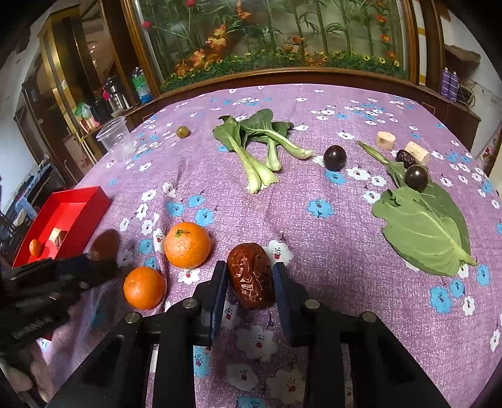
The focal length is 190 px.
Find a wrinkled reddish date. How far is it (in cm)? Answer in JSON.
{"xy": [251, 275], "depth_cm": 11.0}
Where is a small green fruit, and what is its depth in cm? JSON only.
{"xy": [183, 131], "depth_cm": 32.1}
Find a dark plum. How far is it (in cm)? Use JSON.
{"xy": [335, 158], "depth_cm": 18.0}
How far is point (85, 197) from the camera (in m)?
0.244
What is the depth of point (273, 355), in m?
0.094
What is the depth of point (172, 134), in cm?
35.3
